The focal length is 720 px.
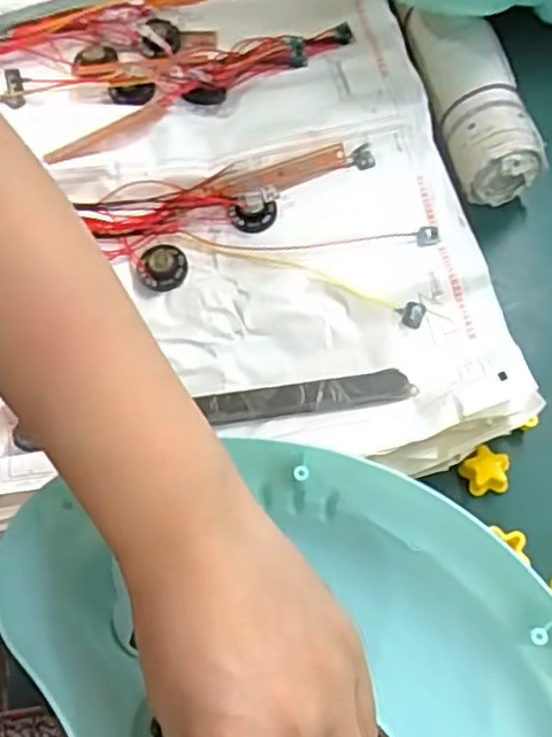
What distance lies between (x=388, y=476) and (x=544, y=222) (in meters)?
0.251

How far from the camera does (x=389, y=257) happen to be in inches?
16.24

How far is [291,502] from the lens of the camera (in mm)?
307

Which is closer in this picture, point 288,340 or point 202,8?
point 288,340

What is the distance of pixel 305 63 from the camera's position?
46.5cm

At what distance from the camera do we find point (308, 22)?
1.573 ft

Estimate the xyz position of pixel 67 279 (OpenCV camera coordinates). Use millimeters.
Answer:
(-68, -29, 247)

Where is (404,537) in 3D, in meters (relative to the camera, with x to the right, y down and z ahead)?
(0.053, 0.070, 0.292)

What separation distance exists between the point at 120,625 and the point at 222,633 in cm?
8.9

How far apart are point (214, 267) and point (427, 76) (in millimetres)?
192

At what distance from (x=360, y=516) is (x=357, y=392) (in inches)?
3.66

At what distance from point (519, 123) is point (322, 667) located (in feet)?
1.124

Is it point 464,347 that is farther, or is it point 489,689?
point 464,347

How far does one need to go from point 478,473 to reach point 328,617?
158 millimetres

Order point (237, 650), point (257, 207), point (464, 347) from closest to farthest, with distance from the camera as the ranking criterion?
point (237, 650) < point (464, 347) < point (257, 207)

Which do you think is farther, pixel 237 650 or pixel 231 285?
pixel 231 285

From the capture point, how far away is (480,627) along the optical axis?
28.2 centimetres

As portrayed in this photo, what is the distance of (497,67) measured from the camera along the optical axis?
0.447m

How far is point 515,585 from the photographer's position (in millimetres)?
278

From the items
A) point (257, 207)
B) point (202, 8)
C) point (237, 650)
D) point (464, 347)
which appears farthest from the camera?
point (202, 8)

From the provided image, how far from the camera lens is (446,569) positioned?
0.942ft

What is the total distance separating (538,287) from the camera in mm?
440

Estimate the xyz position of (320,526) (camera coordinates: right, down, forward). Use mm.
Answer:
(19, 68, 306)
